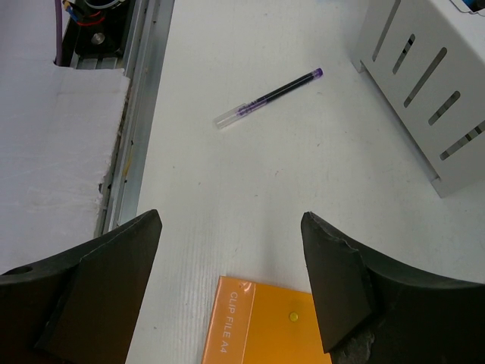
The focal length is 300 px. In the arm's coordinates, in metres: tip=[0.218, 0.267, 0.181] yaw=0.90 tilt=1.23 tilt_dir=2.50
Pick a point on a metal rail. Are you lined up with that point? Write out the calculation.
Metal rail: at (140, 114)
Going straight down, the gripper lands at: (251, 256)
Error right in the picture ≈ -0.146 m
Error up in the picture ≈ 0.184 m
Picture right, in the arm's axes = (cos(yaw), sin(yaw)) = (cos(0.90), sin(0.90)) = (0.622, 0.783)
Picture up, in the arm's axes = (-sin(yaw), cos(yaw)) = (-0.783, 0.622)
Move = error right · picture right + error up · picture up = -0.146 · (0.622, 0.783) + 0.184 · (-0.783, 0.622) = (-0.235, 0.000) m
New position = tip + move = (0.218, 0.267) + (-0.235, 0.000) = (-0.017, 0.267) m
Distance to move = √((-0.235)² + 0.000²) = 0.235 m
Lined up (within 0.02 m)? 0.235 ≥ 0.02, so no
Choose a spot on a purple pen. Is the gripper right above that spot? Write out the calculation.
Purple pen: at (269, 98)
Going straight down, the gripper lands at: (251, 256)
Error right in the picture ≈ 0.022 m
Error up in the picture ≈ 0.181 m
Picture right, in the arm's axes = (cos(yaw), sin(yaw)) = (cos(0.90), sin(0.90)) = (0.622, 0.783)
Picture up, in the arm's axes = (-sin(yaw), cos(yaw)) = (-0.783, 0.622)
Move = error right · picture right + error up · picture up = 0.022 · (0.622, 0.783) + 0.181 · (-0.783, 0.622) = (-0.128, 0.130) m
New position = tip + move = (0.218, 0.267) + (-0.128, 0.130) = (0.090, 0.397) m
Distance to move = √((-0.128)² + 0.130²) = 0.182 m
Lined up (within 0.02 m)? 0.182 ≥ 0.02, so no
